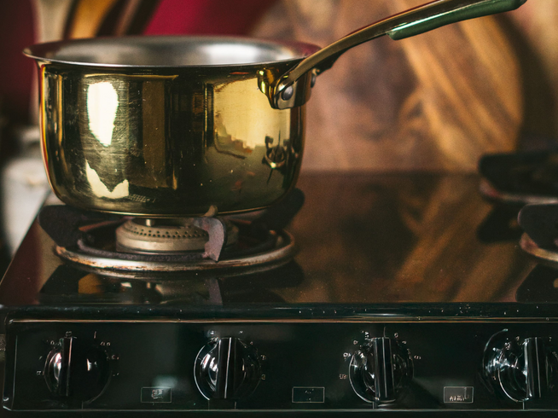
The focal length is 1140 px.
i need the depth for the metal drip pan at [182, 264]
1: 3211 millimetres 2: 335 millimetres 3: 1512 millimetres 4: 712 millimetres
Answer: 4: 712 millimetres
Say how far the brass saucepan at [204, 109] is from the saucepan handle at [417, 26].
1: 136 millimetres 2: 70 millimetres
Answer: 1: 136 millimetres
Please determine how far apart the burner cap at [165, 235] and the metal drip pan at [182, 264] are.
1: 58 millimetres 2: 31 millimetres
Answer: 2: 31 millimetres
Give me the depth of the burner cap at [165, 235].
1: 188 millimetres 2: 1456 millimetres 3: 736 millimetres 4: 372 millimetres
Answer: 3: 736 millimetres
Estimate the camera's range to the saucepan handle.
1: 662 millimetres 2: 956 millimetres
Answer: 1: 662 millimetres
